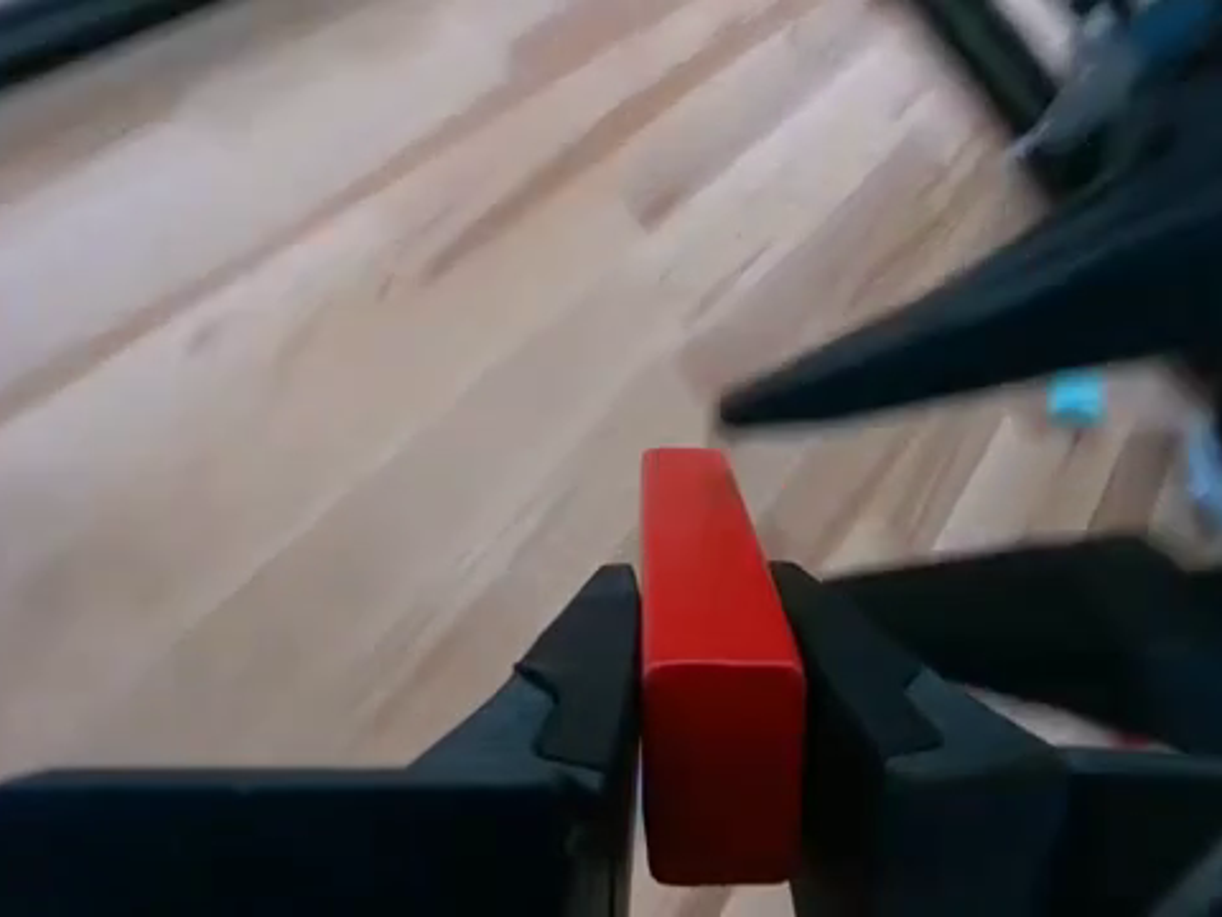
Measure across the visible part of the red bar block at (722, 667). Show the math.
Real span: about 1.5 cm
Endpoints: (642, 667), (800, 667)
Apparent span = 800 - 642 = 158 px
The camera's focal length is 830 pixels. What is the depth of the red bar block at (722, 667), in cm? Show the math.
Distance from the camera = focal length * real span / apparent span = 830 * 1.5 / 158 = 7.9 cm
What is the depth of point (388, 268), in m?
0.339
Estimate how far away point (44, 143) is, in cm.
29.0
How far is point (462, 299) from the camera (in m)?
0.352
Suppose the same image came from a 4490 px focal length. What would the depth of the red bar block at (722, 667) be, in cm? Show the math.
Distance from the camera = focal length * real span / apparent span = 4490 * 1.5 / 158 = 42.6 cm
